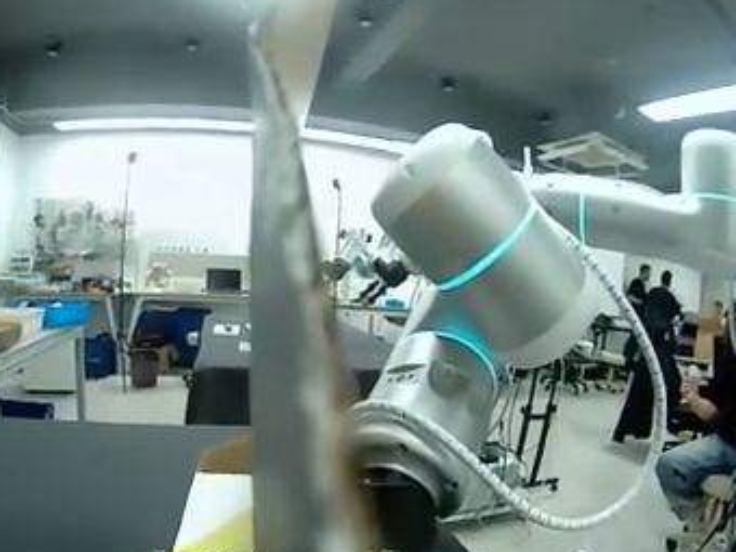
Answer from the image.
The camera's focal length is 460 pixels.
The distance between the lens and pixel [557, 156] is 4.32 m.
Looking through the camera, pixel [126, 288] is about 3.87 m away.
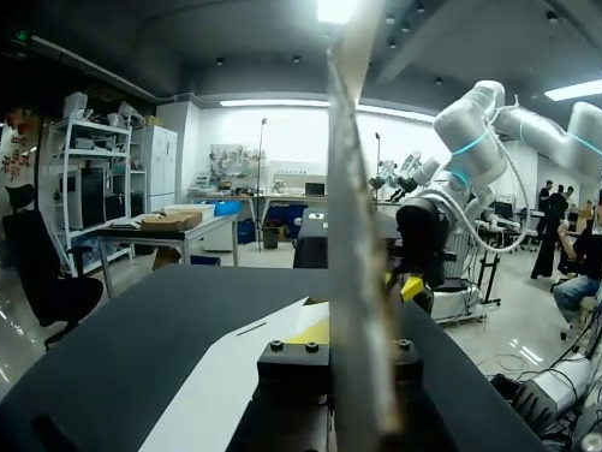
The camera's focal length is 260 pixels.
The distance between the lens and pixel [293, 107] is 4.74 m.
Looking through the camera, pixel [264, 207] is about 4.31 m away.
